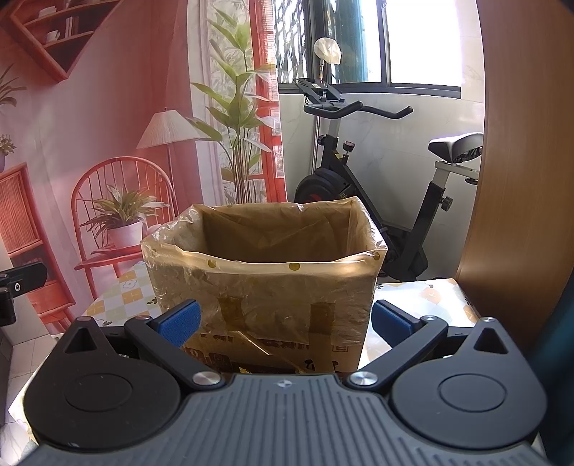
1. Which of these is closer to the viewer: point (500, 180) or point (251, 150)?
Point (500, 180)
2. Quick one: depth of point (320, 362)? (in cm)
32.2 cm
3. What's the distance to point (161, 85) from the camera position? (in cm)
71.7 cm
